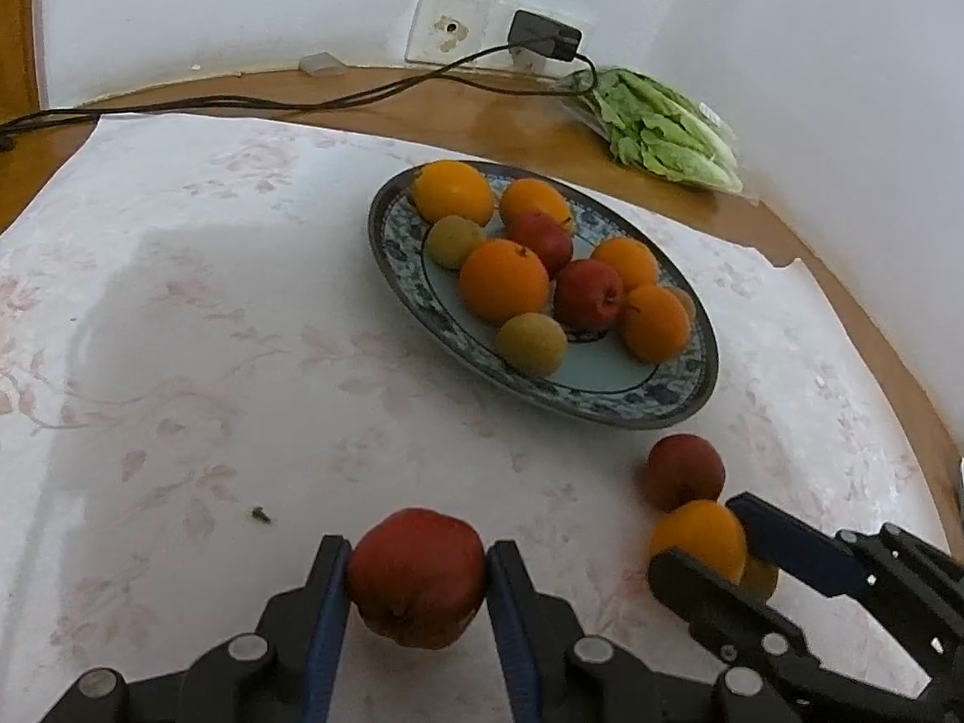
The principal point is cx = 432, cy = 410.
**Question:** Tell me the x, y and z of the red apple as seen from the camera, in cm, with x right, y down, z forward.
**Answer:** (0.0, 3.2, 10.2)

